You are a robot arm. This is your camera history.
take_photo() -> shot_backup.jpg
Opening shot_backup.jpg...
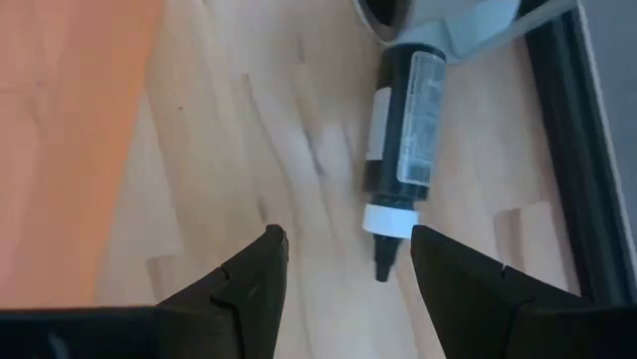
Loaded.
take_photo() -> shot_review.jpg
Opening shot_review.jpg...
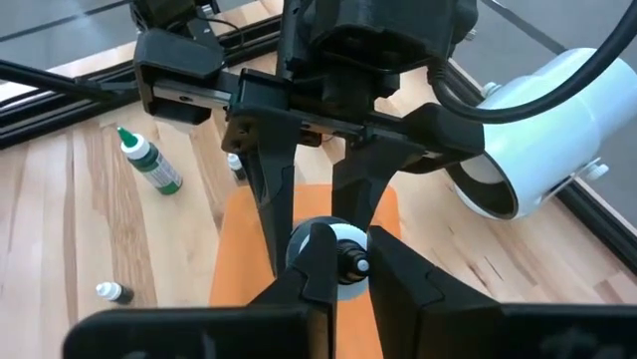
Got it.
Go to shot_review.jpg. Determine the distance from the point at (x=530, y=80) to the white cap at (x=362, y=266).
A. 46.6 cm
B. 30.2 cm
B
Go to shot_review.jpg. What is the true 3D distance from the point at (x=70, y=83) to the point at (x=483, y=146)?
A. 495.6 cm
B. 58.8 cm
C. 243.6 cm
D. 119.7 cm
B
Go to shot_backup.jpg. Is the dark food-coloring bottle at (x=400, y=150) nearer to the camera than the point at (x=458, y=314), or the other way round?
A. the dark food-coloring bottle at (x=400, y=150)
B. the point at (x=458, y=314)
B
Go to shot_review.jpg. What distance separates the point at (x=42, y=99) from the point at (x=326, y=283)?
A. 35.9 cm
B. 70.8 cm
B
